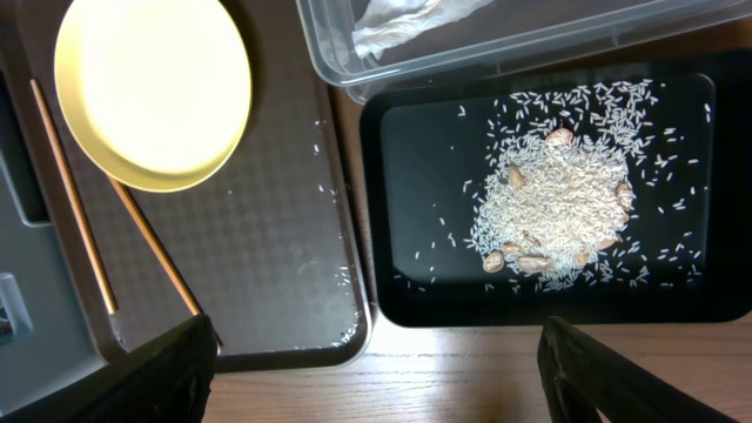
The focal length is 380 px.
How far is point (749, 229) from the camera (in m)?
0.28
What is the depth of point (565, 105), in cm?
29.2
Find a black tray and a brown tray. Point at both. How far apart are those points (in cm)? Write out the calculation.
Black tray: at (418, 172), depth ≈ 32.2 cm
Brown tray: at (254, 230), depth ≈ 35.6 cm
Gap across the image ≈ 15.8 cm
Depth gap = 35.6 − 32.2 = 3.4 cm
Straight-line distance = √(gap across the image² + depth gap²) = √(15.8² + 3.4²) = 16.2 cm
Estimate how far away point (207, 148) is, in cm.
34.5
